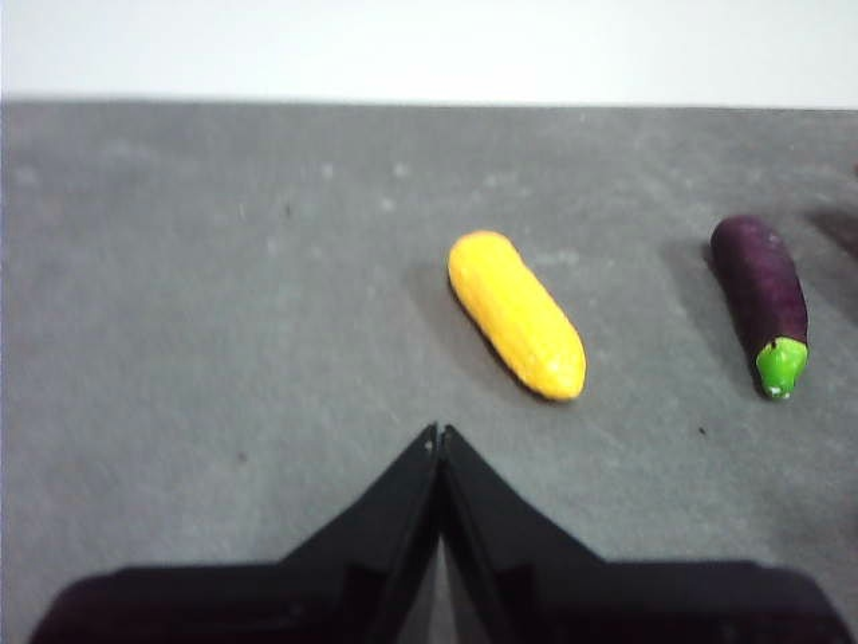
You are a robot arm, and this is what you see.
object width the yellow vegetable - 43 mm
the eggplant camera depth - 350 mm
